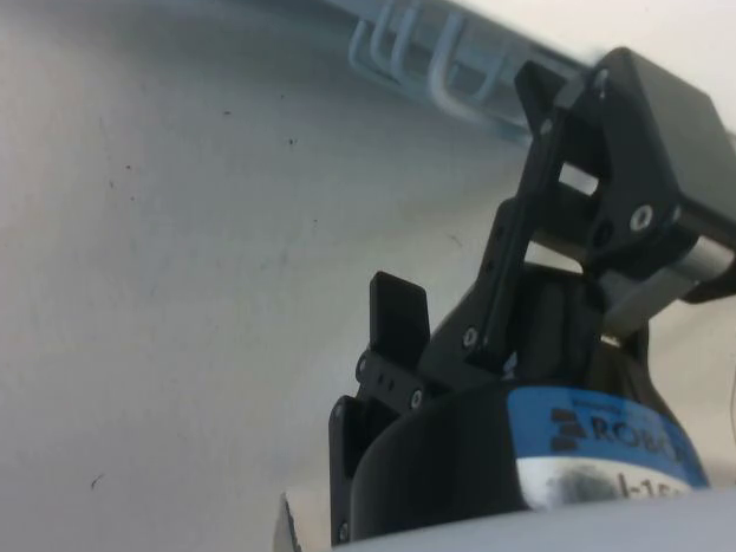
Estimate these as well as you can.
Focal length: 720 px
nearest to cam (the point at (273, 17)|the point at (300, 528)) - The point at (273, 17)
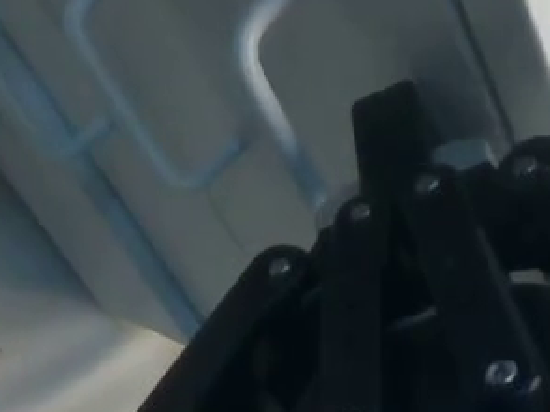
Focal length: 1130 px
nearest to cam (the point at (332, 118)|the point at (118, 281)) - The point at (332, 118)
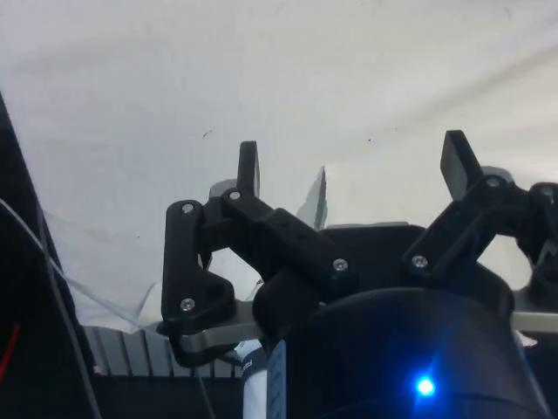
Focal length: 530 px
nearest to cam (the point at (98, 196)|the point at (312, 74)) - The point at (312, 74)
